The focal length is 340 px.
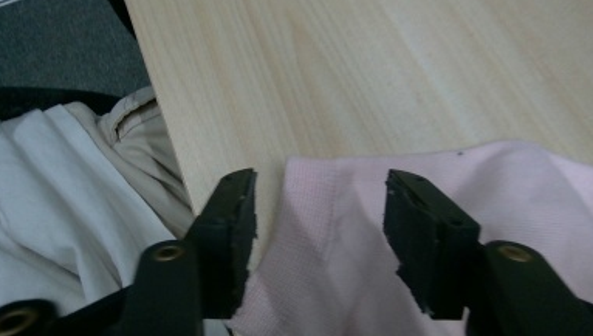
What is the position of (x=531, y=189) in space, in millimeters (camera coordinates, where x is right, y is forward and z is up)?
(84, 121, -8)

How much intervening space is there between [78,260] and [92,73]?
1098 mm

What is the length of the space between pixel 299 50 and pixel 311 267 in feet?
0.297

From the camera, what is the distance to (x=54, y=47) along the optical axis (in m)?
1.080

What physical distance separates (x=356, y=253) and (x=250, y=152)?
0.056 metres

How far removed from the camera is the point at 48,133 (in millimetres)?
192

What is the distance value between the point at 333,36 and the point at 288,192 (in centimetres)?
7.2

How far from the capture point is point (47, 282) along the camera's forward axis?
144 millimetres

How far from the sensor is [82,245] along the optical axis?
15.1cm

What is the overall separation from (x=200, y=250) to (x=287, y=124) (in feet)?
0.250

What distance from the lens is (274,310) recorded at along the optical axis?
11.6cm

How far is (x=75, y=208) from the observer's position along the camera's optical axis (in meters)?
0.165

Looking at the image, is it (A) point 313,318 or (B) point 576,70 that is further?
(B) point 576,70

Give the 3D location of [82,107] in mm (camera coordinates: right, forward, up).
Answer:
(-139, 217, 39)

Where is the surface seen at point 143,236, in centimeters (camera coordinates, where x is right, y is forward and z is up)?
(-7.8, 16.8, -3.5)

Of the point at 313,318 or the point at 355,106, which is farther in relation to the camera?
the point at 355,106

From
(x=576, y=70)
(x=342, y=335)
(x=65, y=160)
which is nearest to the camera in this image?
(x=342, y=335)

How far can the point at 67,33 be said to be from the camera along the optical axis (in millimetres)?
1091

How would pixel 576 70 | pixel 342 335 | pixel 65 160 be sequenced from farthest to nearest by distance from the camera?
pixel 65 160 > pixel 576 70 > pixel 342 335

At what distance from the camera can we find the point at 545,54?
0.456 ft

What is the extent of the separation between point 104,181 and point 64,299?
0.063 m

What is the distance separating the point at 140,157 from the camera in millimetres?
191

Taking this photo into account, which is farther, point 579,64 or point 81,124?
point 81,124
